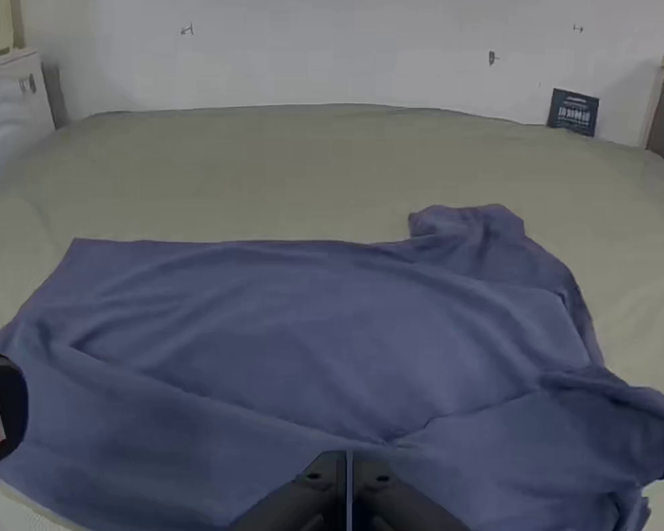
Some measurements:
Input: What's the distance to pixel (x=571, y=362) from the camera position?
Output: Looks like 28.7 centimetres.
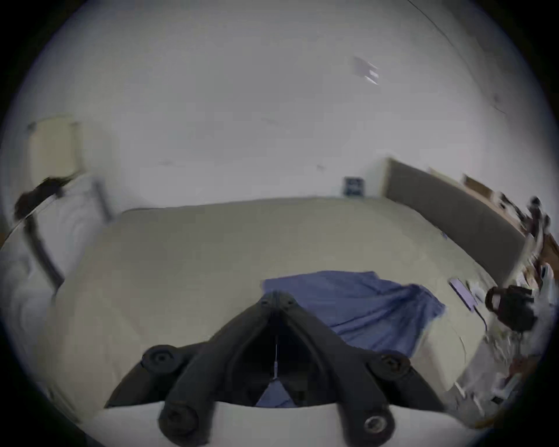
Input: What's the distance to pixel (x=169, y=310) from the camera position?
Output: Looks like 33.0 centimetres.
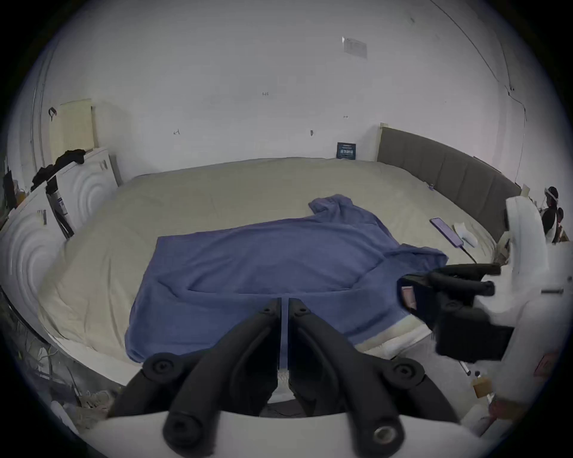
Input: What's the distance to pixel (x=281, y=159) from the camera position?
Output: Looks like 104.1 centimetres.
